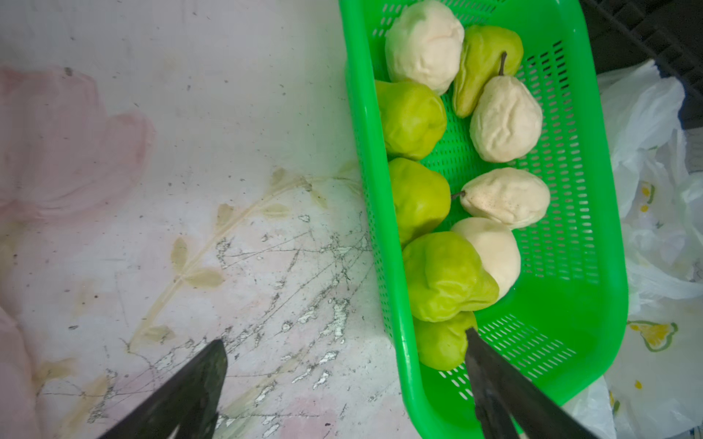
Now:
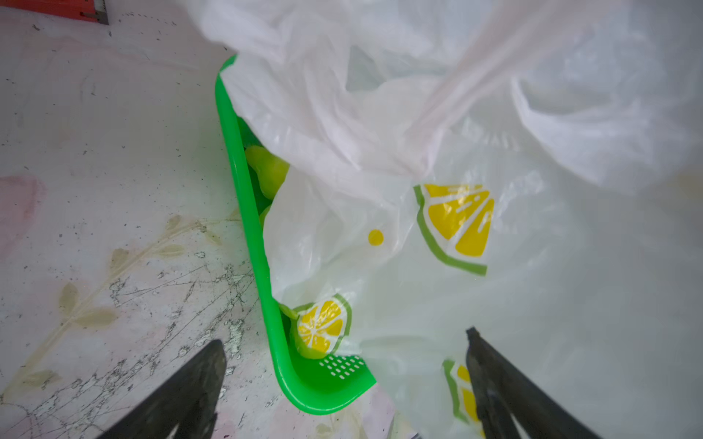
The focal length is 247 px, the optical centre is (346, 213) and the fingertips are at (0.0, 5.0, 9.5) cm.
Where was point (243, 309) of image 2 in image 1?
[349, 287]
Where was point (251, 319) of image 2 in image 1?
[357, 300]
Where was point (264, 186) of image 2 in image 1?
[390, 135]
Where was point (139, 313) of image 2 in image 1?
[244, 278]
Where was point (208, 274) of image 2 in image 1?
[313, 243]
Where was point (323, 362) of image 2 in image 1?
[445, 374]
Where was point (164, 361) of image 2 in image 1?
[268, 334]
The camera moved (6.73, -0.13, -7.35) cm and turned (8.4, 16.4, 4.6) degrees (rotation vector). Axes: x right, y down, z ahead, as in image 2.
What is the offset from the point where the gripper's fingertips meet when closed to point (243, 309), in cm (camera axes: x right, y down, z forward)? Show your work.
Match in image 1: (349, 287)
Lens distortion: small
With the camera's turn undone = (349, 287) rotated by (-8.4, -16.4, -4.6) degrees = (283, 335)
Disparity in x = 283 − 243 = 40 px
Pixels from centre = 283 − 346 = -63 px
Depth = (focal length × move right − pixels from centre × move ahead) / disparity = (247 × 6.73 − (-63) × (-7.35)) / 40 = (1662.31 − 463.05) / 40 = 1199.26 / 40 = 30.0 cm
Right of the camera ≈ -12.5 cm
Down from the camera ≈ 10.9 cm
Offset = (right, down, depth) − fingertips = (-12.5, 10.9, 30.0) − (0.0, 5.0, 9.5) = (-12.5, 5.9, 20.5) cm
Between the fingers? no
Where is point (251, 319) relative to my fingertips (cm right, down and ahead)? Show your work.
Match in image 1: (357, 300)
Lens distortion: small
With the camera's turn undone = (357, 300) rotated by (-8.4, -16.4, -4.6) degrees = (293, 348)
Disparity in x = 293 − 251 = 42 px
Pixels from centre = 293 − 346 = -53 px
Depth = (focal length × move right − pixels from centre × move ahead) / disparity = (247 × 6.73 − (-53) × (-7.35)) / 42 = (1662.31 − 389.55) / 42 = 1272.76 / 42 = 30.3 cm
Right of the camera ≈ -11.6 cm
Down from the camera ≈ 12.1 cm
Offset = (right, down, depth) − fingertips = (-11.6, 12.1, 30.3) − (0.0, 5.0, 9.5) = (-11.6, 7.1, 20.8) cm
Between the fingers? no
